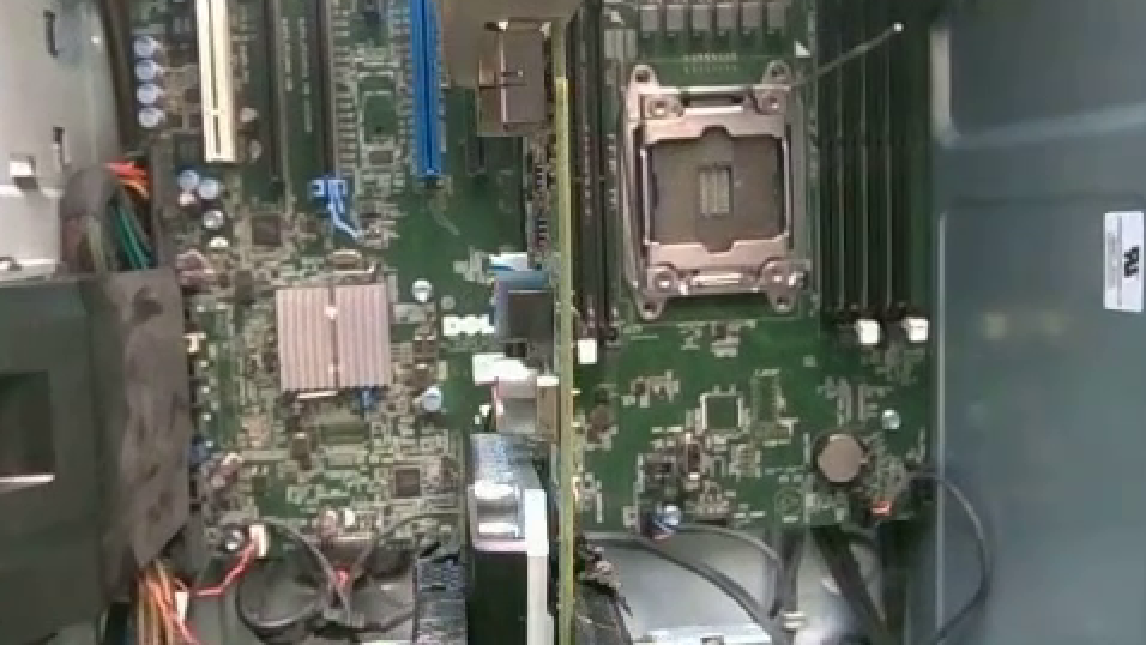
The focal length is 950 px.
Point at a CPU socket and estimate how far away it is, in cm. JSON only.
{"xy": [713, 164], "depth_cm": 38.3}
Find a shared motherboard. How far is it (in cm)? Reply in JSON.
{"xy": [356, 240], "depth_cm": 38.2}
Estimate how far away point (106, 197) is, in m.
0.32
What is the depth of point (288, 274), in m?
0.38
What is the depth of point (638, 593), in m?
0.40
